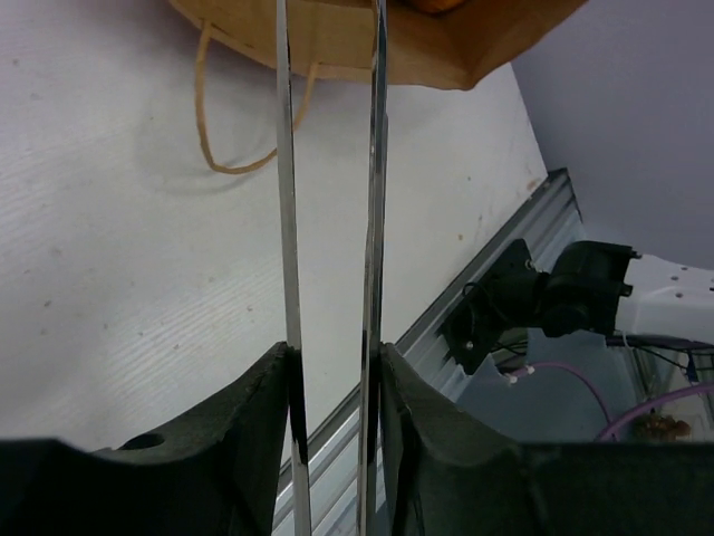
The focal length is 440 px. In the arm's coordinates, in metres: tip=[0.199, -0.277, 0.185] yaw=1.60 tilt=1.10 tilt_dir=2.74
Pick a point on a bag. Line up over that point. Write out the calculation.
Bag: at (447, 50)
Spot straight below the gripper: (174, 328)
Gap right in the image ~ 0.162 m
Gap up in the image ~ 0.213 m
Image right, in the arm's axes = (cos(yaw), sin(yaw)) = (cos(1.60), sin(1.60)) = (-0.029, 1.000)
Image up, in the arm's axes = (-sin(yaw), cos(yaw)) = (-1.000, -0.029)
Move = gap right * image right + gap up * image up = 0.162 * (-0.029, 1.000) + 0.213 * (-1.000, -0.029) = (-0.218, 0.156) m
New position = tip + move = (0.199, -0.277) + (-0.218, 0.156) = (-0.019, -0.121) m
Distance to move = sqrt((-0.218)**2 + 0.156**2) = 0.268 m
Lined up already (within 0.02 m)? 0.268 >= 0.02, so no
